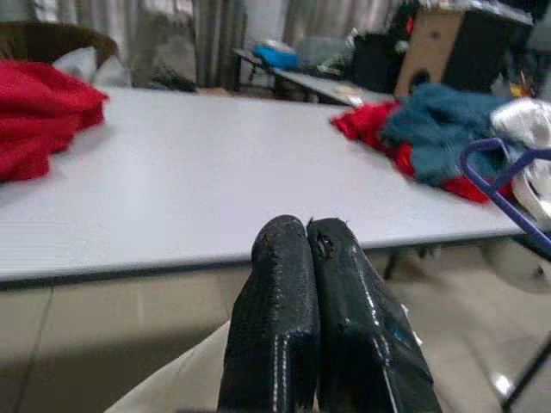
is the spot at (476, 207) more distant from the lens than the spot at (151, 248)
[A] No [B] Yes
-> B
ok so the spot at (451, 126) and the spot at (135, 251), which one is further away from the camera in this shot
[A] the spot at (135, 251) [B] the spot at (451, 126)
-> B
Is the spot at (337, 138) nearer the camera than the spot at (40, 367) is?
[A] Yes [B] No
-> A
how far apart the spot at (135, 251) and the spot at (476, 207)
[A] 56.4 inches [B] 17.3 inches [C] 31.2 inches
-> B
